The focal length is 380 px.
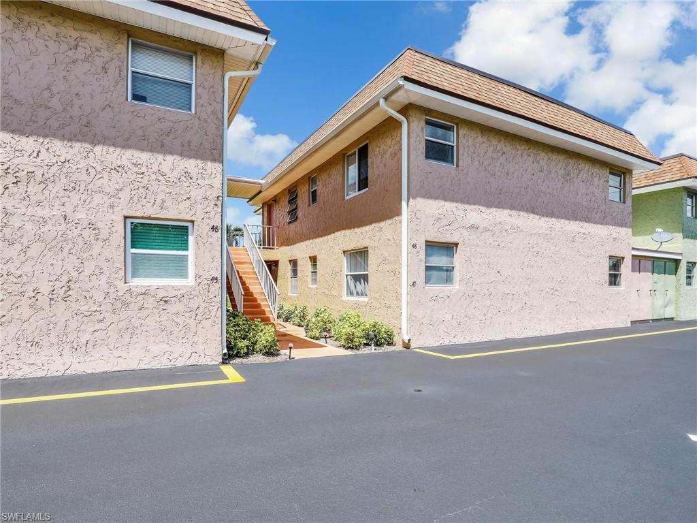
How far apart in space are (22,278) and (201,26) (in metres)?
5.19

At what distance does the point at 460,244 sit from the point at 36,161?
29.3 ft

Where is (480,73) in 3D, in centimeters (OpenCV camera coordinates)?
(368, -521, 1069)

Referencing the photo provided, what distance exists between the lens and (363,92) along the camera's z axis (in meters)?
11.0

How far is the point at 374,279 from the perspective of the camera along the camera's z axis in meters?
10.5

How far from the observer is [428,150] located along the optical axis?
32.0 ft

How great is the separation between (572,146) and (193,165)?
35.8ft

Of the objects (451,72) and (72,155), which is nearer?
(72,155)

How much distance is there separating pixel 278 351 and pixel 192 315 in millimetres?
2144

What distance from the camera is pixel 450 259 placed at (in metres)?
10.1

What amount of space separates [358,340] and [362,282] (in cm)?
252

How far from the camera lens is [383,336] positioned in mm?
9531

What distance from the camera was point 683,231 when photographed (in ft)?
52.9

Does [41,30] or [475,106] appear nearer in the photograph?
[41,30]

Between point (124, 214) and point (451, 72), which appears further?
point (451, 72)

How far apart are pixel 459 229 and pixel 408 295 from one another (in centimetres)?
235

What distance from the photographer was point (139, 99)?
7.08 metres

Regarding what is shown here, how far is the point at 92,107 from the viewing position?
6625 mm

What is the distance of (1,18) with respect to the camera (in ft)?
19.9

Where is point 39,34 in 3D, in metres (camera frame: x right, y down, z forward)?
(-5.04, -3.71, 6.29)

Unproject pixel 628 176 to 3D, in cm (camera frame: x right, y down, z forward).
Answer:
(1038, -316, 1426)
